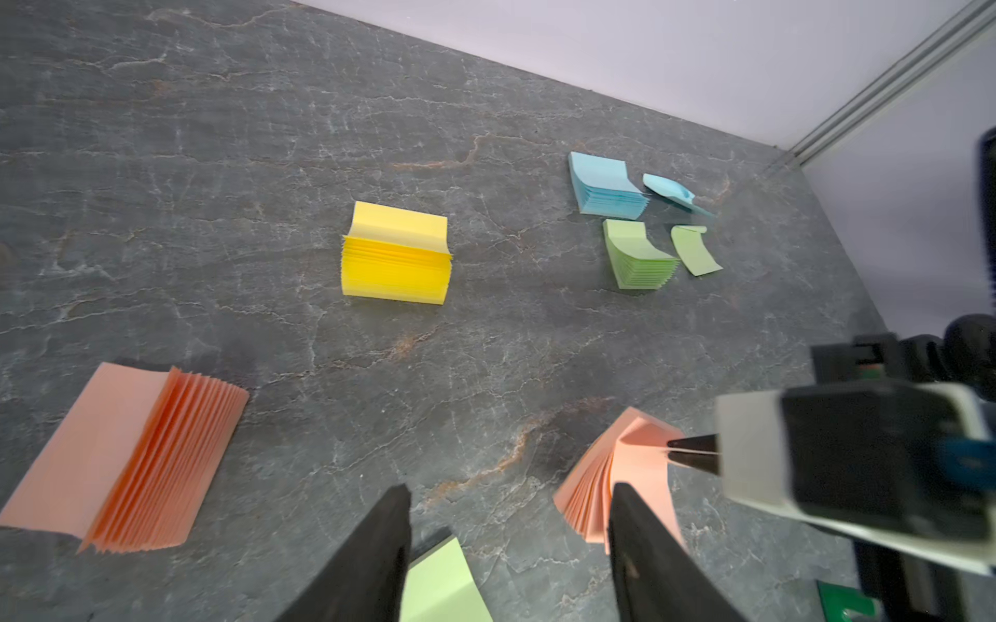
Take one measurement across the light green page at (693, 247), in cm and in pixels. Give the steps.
True span ≈ 6.1 cm
Edges: (685, 225), (704, 273)
Span in pixels = sqrt((704 - 685)^2 + (273 - 225)^2) = 52 px
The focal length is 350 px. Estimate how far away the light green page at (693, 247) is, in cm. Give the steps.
Distance from the camera = focal length * true span / span in pixels = 350 * 6.1 / 52 = 41.1 cm
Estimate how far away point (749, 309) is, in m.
0.417
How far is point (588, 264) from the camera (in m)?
0.359
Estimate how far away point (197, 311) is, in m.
0.230
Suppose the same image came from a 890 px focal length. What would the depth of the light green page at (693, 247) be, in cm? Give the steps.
Distance from the camera = focal length * true span / span in pixels = 890 * 6.1 / 52 = 104.4 cm
